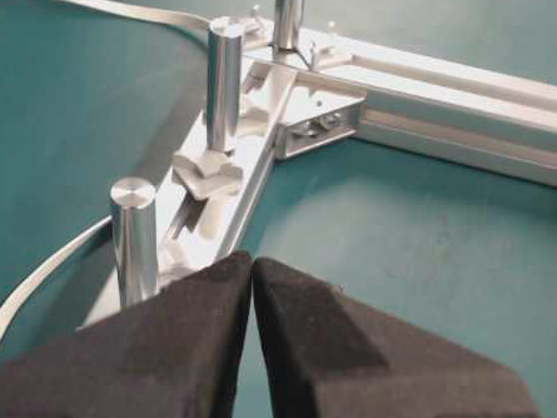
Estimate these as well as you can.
**Question:** What's the camera depth reading for the post seen at [134, 238]? (Unit: cm)
**Answer:** 21.0 centimeters.

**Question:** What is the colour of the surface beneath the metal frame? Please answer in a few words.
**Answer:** Dark teal green

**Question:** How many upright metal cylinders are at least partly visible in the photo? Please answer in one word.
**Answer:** Three

**Question:** How far do you reckon pixel [98, 149] is from the post seen at [134, 238]? (Unit: cm)
**Answer:** 12.5 centimeters.

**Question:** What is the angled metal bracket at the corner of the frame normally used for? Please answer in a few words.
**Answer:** Joining two rails at a corner

